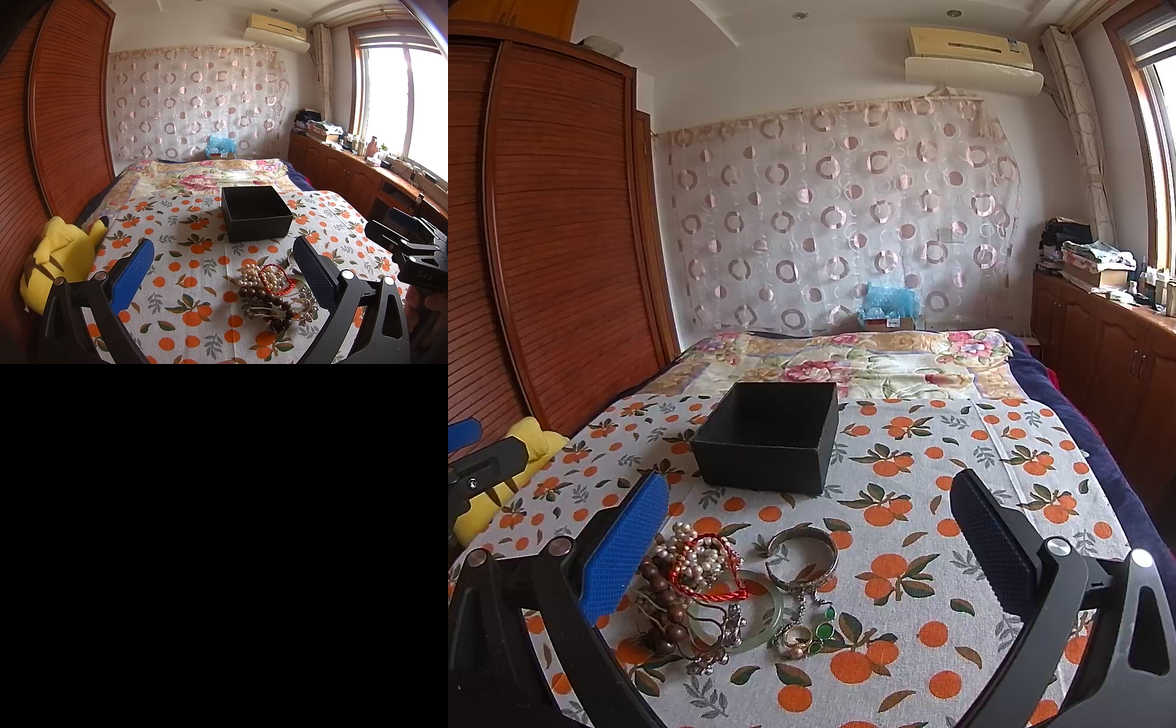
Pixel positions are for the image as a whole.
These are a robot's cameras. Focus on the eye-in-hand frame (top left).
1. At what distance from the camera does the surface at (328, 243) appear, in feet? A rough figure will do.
1 foot.
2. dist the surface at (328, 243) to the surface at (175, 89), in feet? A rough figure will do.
7 feet.
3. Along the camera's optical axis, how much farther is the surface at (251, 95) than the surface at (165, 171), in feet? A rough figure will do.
2 feet.
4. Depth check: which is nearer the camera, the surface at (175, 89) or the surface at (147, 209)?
The surface at (147, 209).
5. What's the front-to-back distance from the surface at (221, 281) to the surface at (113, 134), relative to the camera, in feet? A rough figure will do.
5 feet.
